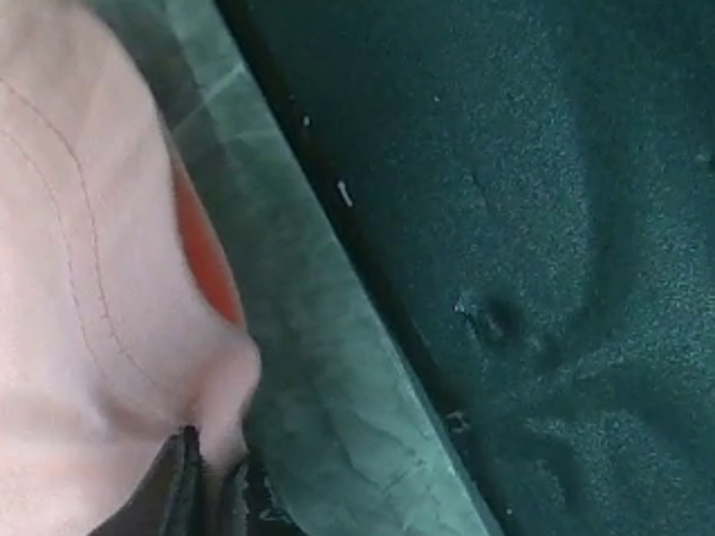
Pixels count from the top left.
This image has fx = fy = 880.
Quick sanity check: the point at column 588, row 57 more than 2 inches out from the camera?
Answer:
yes
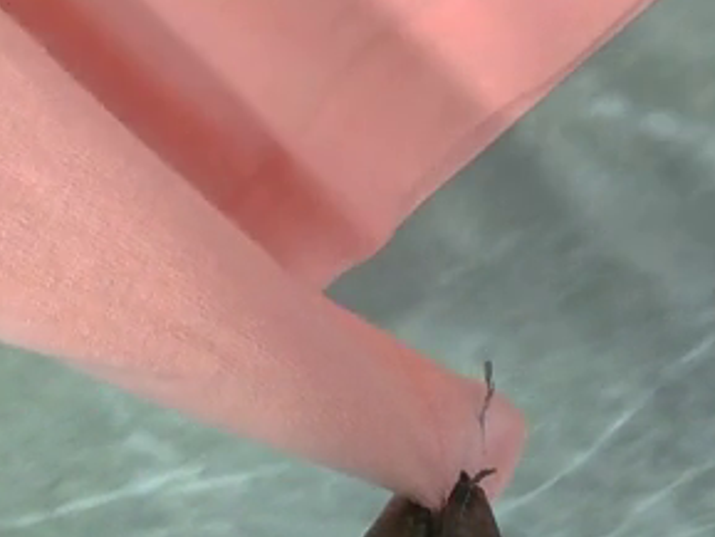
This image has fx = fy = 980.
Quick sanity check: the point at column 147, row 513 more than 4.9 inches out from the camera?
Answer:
yes
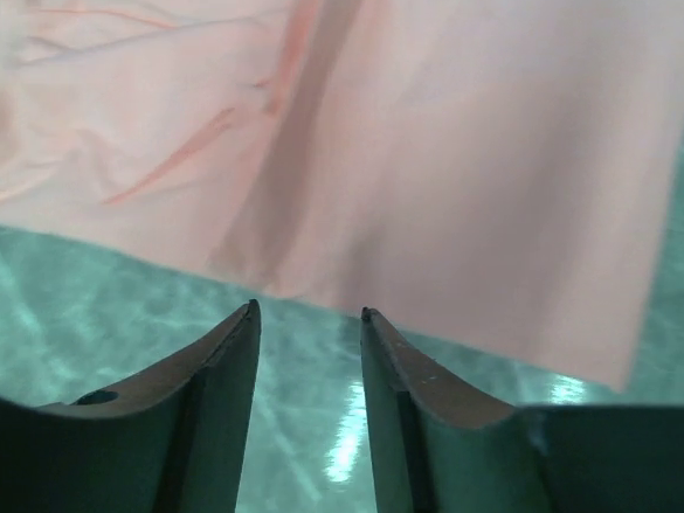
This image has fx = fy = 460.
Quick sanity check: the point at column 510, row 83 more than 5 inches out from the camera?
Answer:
yes
